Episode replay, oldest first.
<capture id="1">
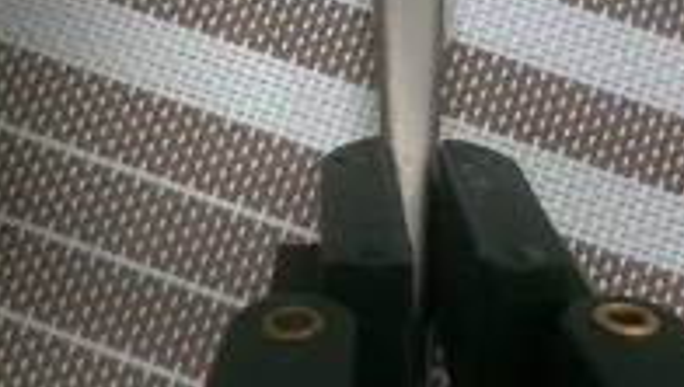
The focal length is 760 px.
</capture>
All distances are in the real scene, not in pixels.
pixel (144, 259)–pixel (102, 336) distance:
0.012 metres
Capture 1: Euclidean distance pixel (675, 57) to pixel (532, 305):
0.062 metres
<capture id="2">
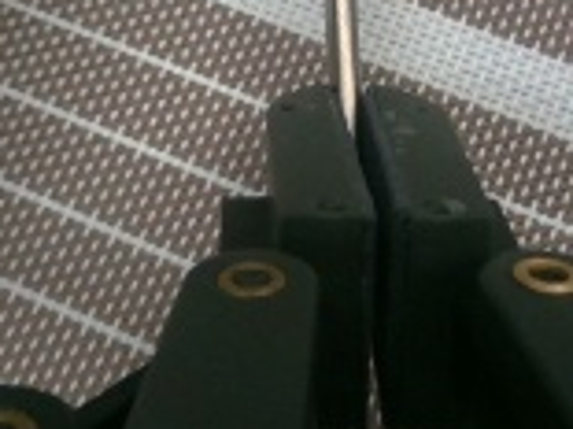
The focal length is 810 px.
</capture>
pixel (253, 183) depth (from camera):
0.116 metres
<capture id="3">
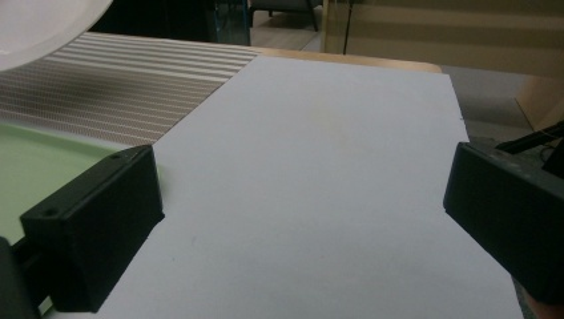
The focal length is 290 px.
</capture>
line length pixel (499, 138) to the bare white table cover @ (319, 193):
1.728 metres
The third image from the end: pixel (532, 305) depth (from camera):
0.072 metres
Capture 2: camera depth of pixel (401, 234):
0.071 metres
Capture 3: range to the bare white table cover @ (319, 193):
0.212 metres
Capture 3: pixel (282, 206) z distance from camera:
0.203 metres
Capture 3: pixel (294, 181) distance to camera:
0.223 metres
